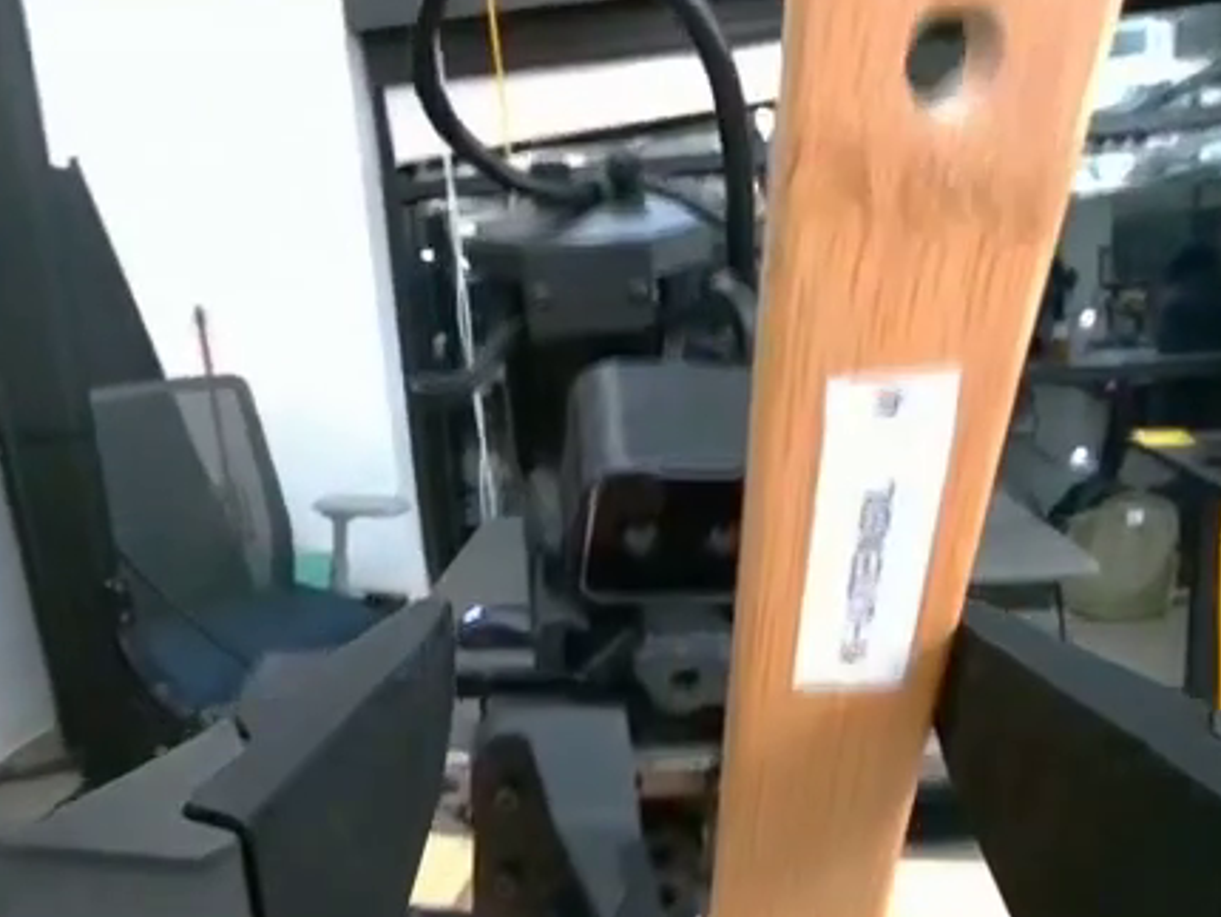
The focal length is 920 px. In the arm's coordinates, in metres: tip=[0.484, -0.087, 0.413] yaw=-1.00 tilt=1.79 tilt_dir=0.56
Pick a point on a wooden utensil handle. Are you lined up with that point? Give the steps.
Wooden utensil handle: at (918, 168)
Where the gripper would land, going straight down: (709, 821)
Error right in the picture ≈ 0.017 m
Error up in the picture ≈ -0.025 m (as if seen from straight overhead; perspective puts the point's pixel above the landing spot)
Picture right, in the arm's axes = (cos(yaw), sin(yaw)) = (cos(-1.00), sin(-1.00)) = (0.540, -0.841)
Picture up, in the arm's axes = (-sin(yaw), cos(yaw)) = (0.841, 0.540)
Move = error right · picture right + error up · picture up = 0.017 · (0.540, -0.841) + (-0.025) · (0.841, 0.540) = (-0.012, -0.028) m
Goal = tip + move = (0.484, -0.087) + (-0.012, -0.028) = (0.472, -0.115) m
Distance to move = √((-0.012)² + (-0.028)²) = 0.030 m
Lined up (within 0.02 m)? 0.030 ≥ 0.02, so no
